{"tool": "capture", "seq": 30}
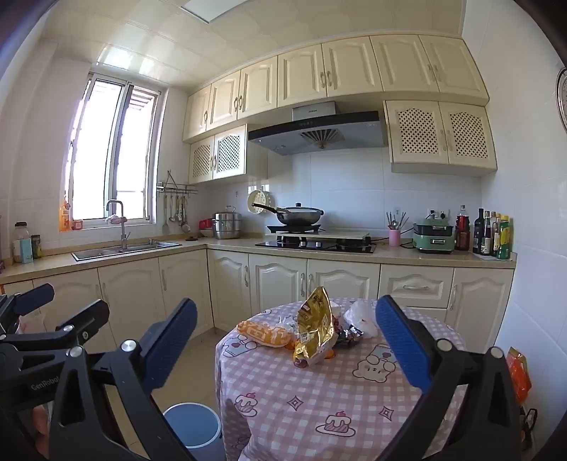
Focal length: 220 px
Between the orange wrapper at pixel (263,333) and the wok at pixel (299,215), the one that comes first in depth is the orange wrapper.
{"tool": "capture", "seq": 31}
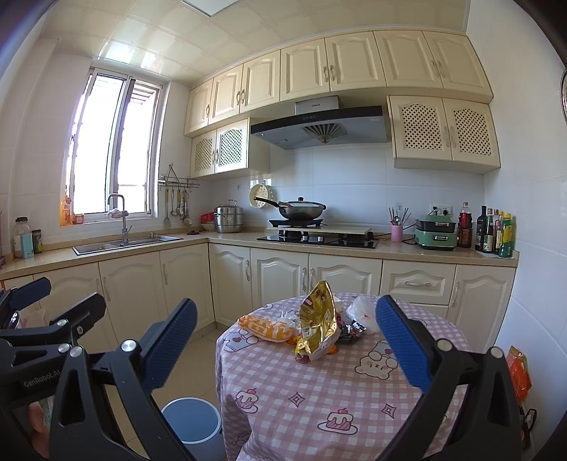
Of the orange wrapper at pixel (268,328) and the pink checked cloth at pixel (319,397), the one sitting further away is the orange wrapper.
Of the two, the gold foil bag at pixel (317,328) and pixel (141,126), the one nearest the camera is the gold foil bag at pixel (317,328).
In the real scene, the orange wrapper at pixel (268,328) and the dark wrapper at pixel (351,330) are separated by 18.5 cm, point to point.
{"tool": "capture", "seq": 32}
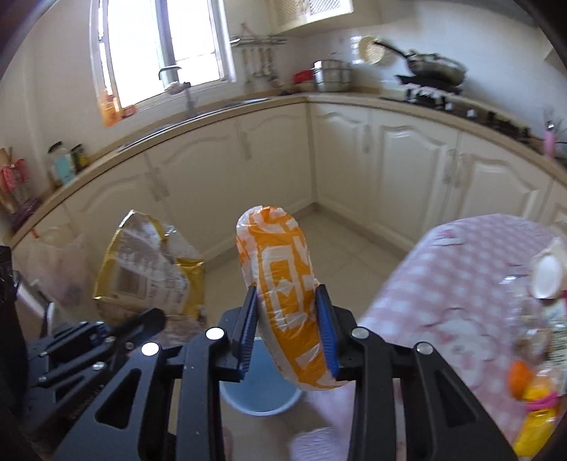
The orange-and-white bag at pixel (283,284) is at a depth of 11.3 cm.
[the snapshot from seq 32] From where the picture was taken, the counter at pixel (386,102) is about 68.9 cm away.
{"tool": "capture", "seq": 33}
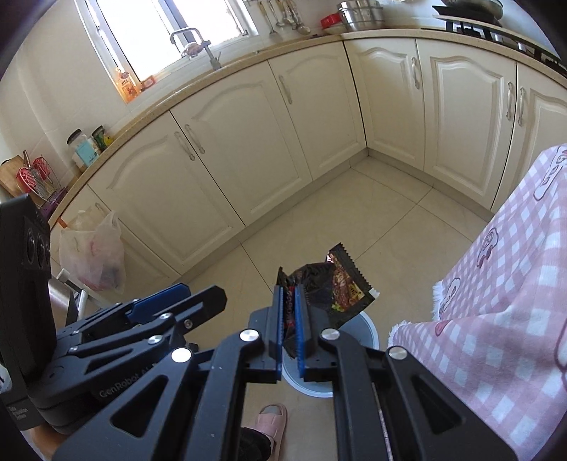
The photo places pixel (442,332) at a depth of 13.1 cm.
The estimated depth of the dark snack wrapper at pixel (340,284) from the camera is 14.0 cm.
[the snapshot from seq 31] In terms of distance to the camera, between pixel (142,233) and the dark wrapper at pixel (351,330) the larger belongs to pixel (142,233).
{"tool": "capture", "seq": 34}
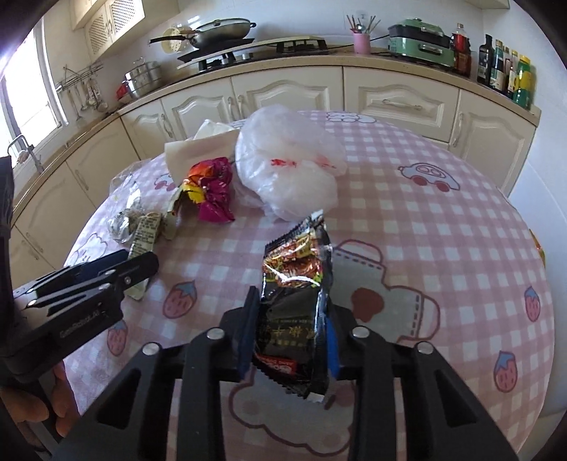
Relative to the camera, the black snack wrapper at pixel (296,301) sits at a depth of 9.6 cm.
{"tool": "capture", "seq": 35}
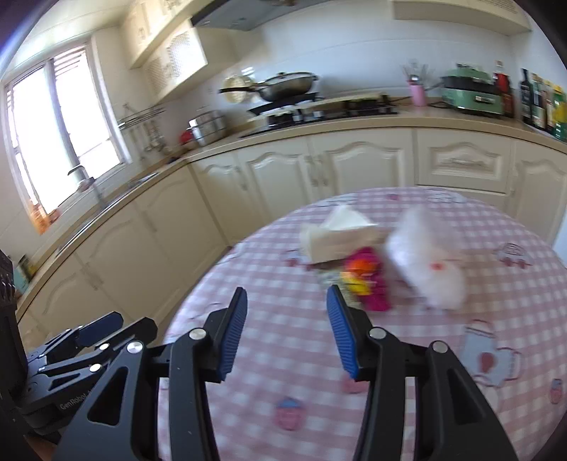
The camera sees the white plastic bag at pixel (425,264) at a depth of 16.9 cm.
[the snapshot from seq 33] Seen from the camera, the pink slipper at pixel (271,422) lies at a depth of 50.9 cm.
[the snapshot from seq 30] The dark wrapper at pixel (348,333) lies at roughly 44.6 cm from the camera.
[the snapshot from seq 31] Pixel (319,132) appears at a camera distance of 136.8 cm.
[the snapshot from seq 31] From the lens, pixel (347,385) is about 29.4 cm away.
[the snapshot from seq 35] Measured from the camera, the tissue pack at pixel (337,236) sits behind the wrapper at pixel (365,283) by 4.7 cm.
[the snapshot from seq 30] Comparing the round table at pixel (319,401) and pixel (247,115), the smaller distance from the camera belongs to the round table at pixel (319,401).
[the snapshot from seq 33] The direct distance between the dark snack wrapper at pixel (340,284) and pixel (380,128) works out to 115.6 cm.
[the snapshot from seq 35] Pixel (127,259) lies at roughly 92.3 cm from the camera.
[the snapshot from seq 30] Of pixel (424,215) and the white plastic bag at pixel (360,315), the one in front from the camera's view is the white plastic bag at pixel (360,315).
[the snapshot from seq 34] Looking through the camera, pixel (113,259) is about 14.4 cm away.
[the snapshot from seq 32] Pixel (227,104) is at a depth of 127.1 cm.
